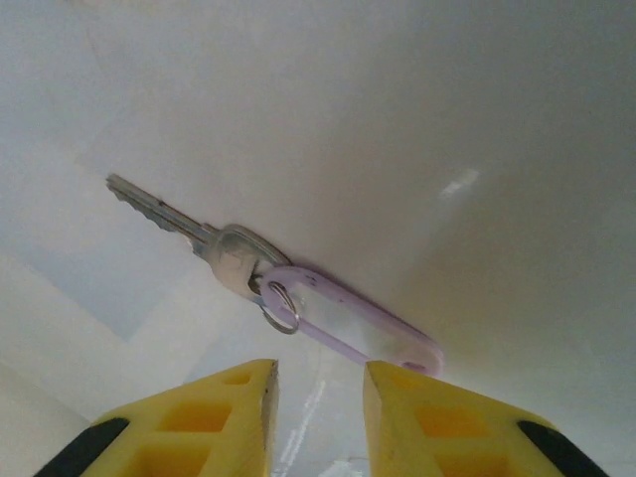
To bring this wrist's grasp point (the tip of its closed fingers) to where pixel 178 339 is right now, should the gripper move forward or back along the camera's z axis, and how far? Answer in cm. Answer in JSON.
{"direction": "forward", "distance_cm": 6.8}

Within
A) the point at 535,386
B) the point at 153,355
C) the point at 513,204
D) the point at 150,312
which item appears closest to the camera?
the point at 513,204

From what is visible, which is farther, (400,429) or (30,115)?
(30,115)

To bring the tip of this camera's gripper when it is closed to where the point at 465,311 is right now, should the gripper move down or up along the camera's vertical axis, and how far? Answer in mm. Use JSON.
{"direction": "up", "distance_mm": 19}

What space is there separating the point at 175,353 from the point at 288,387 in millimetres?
61

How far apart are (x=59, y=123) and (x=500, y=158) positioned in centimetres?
9.8

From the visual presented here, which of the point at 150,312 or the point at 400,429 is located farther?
the point at 150,312

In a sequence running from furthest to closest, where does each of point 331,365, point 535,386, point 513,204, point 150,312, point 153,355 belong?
point 153,355 > point 150,312 > point 331,365 > point 535,386 > point 513,204

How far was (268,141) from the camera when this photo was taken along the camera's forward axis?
0.07 m

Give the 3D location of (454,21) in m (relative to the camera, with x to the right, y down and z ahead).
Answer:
(0.017, -0.026, 0.047)

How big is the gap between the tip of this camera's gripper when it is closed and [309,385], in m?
0.05

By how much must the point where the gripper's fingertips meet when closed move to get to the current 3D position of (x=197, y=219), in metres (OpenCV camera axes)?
(-0.031, -0.038, 0.003)

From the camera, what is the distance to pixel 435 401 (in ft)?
0.23

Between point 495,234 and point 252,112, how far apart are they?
46 mm

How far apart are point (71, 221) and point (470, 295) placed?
12.3 cm

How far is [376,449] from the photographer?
79 mm

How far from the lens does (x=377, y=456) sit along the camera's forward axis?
7.8cm

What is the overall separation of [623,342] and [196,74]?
0.09m

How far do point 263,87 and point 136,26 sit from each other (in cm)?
2.5

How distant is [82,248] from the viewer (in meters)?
0.14

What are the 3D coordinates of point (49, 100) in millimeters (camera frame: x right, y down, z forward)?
(-62, -32, 89)

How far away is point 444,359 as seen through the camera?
0.09m

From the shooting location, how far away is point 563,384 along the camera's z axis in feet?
0.27

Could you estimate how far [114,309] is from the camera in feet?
0.56

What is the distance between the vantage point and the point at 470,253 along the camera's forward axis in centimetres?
7.0

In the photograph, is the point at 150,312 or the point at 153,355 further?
the point at 153,355

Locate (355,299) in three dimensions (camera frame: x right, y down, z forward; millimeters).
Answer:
(9, 14, 91)
